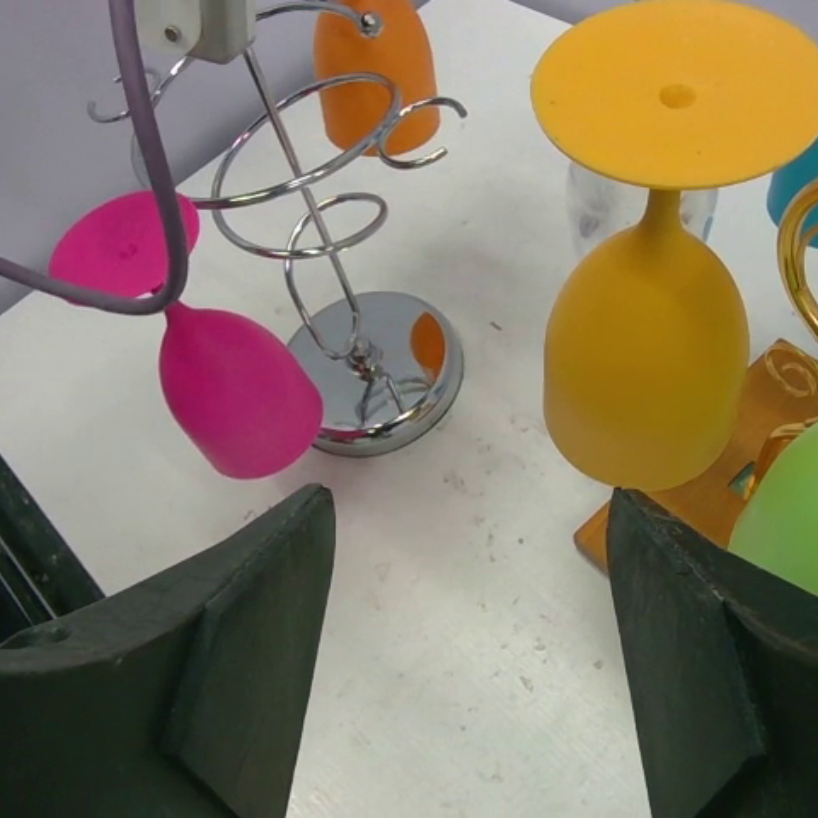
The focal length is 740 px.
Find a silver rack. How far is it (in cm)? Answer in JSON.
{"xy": [355, 345], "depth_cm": 56.5}
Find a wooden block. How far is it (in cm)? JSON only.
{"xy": [708, 503], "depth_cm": 46.9}
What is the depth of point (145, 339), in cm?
64.7
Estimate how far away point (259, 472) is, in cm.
45.8
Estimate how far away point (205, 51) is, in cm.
27.8
